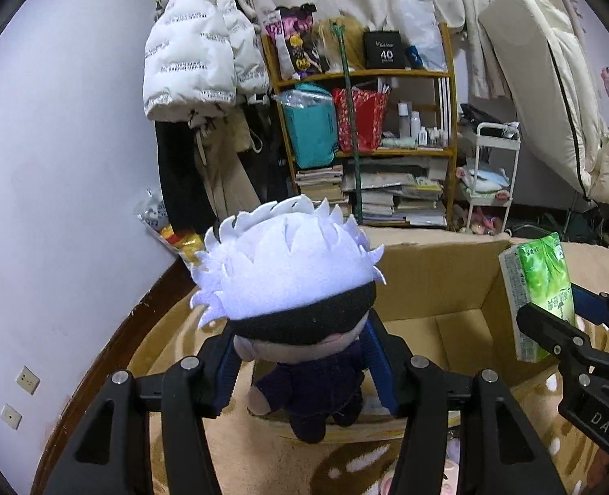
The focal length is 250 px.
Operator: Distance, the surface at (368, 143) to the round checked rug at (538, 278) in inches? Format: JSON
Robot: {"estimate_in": null}
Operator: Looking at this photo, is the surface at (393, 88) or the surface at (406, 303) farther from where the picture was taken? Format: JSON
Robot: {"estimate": "surface at (393, 88)"}
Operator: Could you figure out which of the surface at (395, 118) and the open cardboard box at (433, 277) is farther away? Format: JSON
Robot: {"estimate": "surface at (395, 118)"}
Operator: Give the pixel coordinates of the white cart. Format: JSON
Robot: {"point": [494, 177]}
